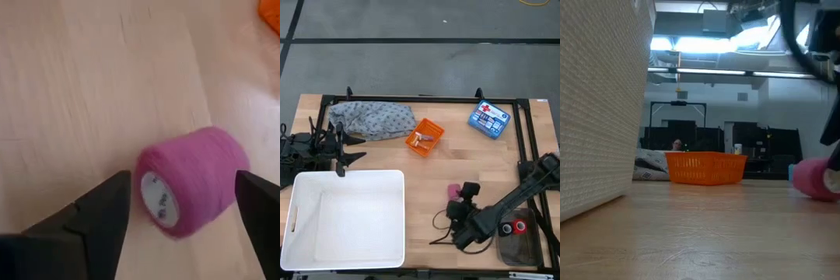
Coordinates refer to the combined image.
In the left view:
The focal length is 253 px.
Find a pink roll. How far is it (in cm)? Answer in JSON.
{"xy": [192, 181], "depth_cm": 11.6}
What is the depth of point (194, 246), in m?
0.17
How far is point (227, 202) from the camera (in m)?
0.13
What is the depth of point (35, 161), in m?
0.12
